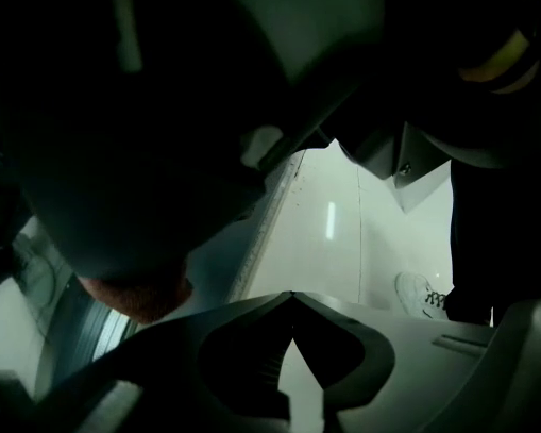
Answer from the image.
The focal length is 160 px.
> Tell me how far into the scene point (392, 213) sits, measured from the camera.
About 0.460 metres.
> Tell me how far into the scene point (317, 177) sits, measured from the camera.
About 0.495 metres.
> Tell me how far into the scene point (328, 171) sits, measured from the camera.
About 0.523 metres.
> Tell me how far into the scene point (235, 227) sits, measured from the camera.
About 0.208 metres.
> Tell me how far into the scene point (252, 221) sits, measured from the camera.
About 0.224 metres.
